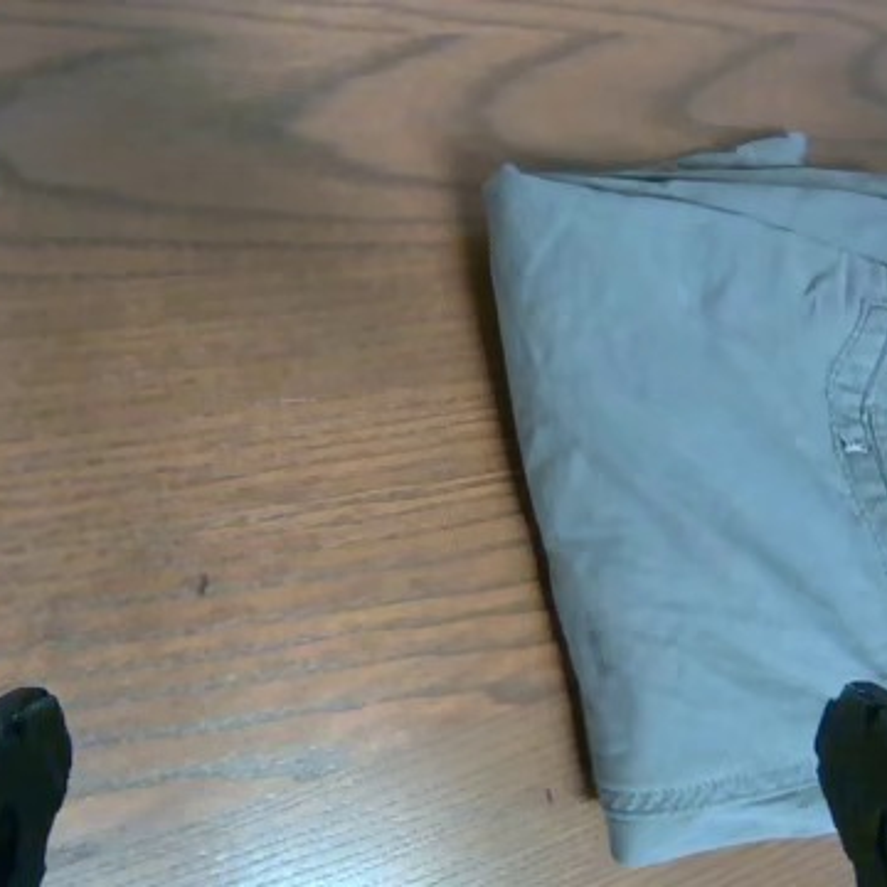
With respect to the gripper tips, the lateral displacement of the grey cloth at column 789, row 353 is 15.7 centimeters right.
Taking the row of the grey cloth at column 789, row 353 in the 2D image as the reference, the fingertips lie below it.
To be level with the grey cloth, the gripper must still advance 27.8 centimeters.
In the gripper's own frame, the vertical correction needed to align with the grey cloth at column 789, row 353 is 5.2 centimeters down.
